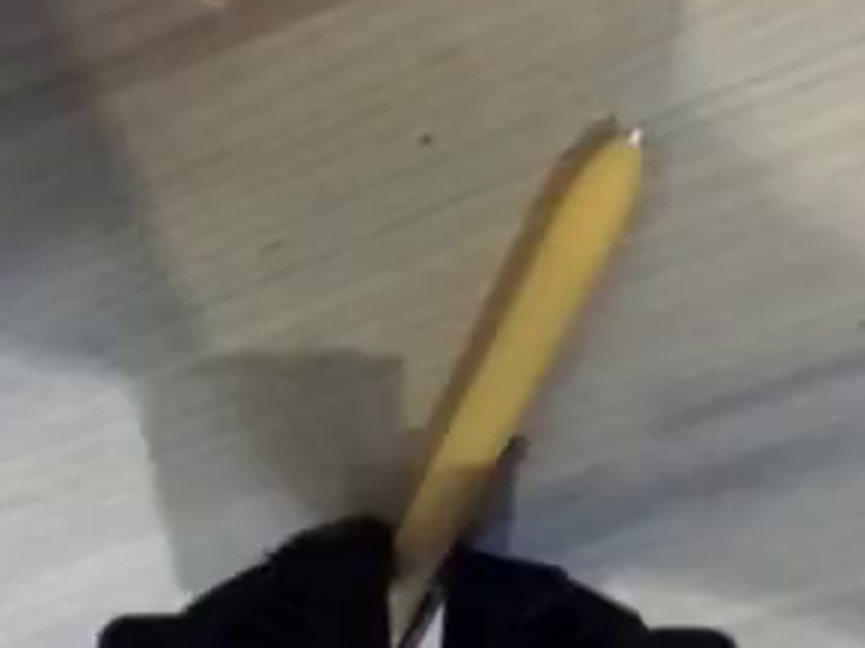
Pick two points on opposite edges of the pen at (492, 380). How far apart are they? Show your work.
True size ~ 1.5 cm
Opposite edges: (456, 362), (532, 401)
Size in pixels = sqrt((532 - 456)**2 + (401 - 362)**2) = 85 px
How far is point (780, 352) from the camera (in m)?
0.189
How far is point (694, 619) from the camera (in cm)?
23.1
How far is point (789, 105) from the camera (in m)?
0.161
